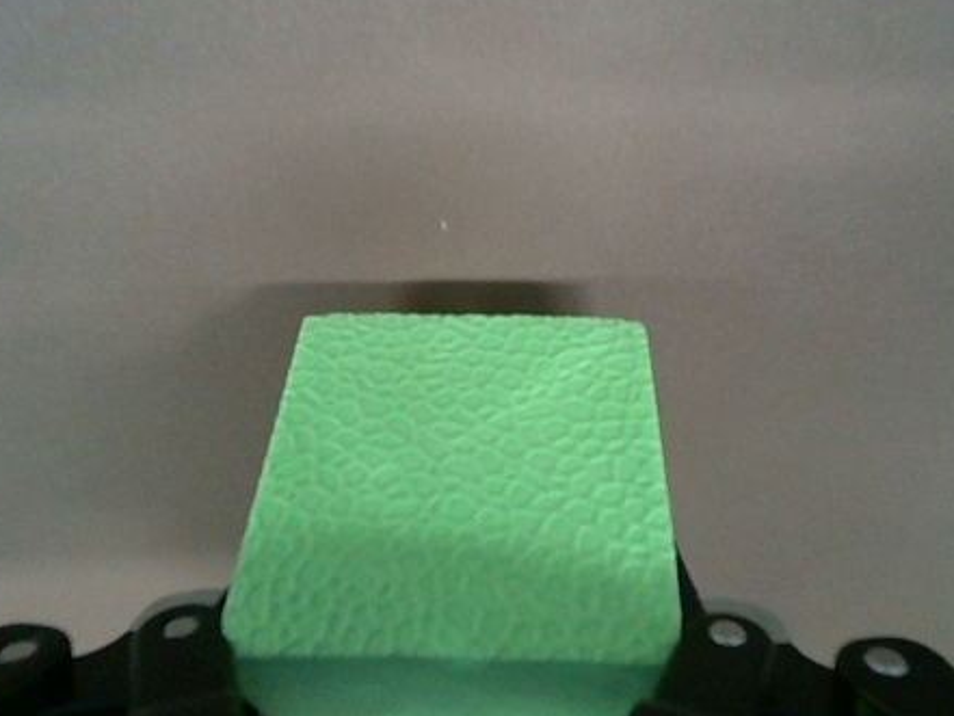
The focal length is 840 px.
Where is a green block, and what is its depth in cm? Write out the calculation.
Pixel: (457, 593)
Edge pixels: (245, 540), (671, 540)
Apparent size = 671 - 245 = 426 px
Real size ≈ 5.8 cm
Distance from the camera = focal length * real size / apparent size = 840 * 5.8 / 426 = 11.4 cm
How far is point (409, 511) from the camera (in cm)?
11.5
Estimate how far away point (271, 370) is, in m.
0.175
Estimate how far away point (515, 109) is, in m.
0.154
